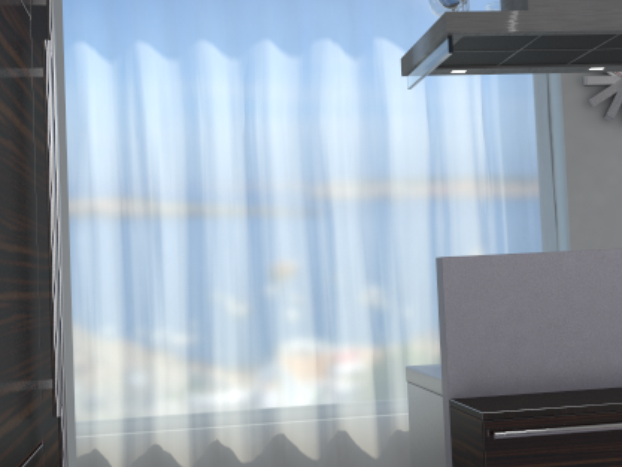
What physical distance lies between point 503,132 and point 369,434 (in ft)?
5.93

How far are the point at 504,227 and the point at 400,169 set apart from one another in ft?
2.19

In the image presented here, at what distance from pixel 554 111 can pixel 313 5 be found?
4.83 feet

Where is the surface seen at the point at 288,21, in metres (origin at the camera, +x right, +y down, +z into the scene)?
(-0.12, -1.14, 7.10)

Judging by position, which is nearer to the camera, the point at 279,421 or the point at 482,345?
the point at 482,345

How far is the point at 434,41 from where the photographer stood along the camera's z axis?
4.48 meters

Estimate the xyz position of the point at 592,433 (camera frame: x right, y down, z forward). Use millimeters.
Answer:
(799, 568, 3717)

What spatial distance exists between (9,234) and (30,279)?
0.36 m

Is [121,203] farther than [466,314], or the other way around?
[121,203]

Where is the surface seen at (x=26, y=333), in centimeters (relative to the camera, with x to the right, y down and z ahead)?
(-60, 21, 291)

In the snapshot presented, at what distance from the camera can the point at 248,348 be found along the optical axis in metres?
7.02

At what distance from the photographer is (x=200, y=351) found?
23.0ft

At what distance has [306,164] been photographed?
7095 millimetres

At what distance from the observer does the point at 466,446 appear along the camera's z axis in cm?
393

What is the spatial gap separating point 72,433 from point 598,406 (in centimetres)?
193

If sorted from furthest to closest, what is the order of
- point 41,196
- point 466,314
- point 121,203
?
point 121,203, point 466,314, point 41,196

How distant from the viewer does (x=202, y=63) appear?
23.3 ft

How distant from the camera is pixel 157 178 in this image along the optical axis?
705 centimetres

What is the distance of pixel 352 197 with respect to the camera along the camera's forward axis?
7.10m

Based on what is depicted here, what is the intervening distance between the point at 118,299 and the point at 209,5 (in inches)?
64.0

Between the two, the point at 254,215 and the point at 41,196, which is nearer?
the point at 41,196

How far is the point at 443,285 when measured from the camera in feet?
13.7

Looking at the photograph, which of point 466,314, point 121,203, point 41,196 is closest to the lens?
point 41,196
